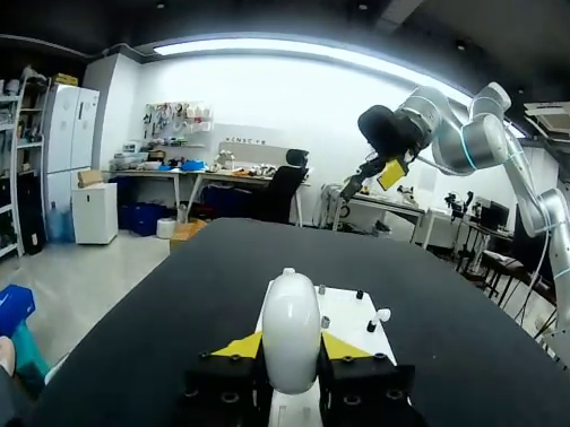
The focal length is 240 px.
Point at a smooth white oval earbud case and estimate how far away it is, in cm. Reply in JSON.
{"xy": [291, 319], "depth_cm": 10.0}
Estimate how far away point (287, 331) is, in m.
0.099
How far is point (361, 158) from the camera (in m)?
2.901
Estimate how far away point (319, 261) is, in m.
0.491
